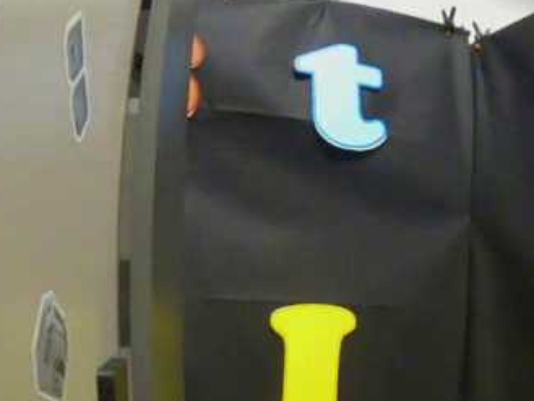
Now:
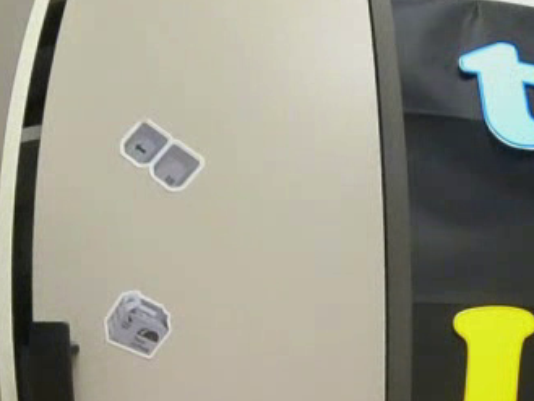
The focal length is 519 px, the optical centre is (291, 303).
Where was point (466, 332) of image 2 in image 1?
[283, 329]
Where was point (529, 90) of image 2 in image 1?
[364, 91]
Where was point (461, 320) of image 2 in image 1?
[279, 317]
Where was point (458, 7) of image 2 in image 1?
[305, 7]
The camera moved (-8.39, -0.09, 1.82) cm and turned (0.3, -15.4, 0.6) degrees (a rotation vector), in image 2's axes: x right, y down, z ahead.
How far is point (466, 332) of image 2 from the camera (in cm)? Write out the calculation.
Match in image 1: (283, 329)
Lens distortion: too large to triangulate
Depth ≈ 95.0 cm
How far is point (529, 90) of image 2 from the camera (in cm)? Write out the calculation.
Match in image 1: (364, 91)
Lens distortion: too large to triangulate
Depth ≈ 94.0 cm
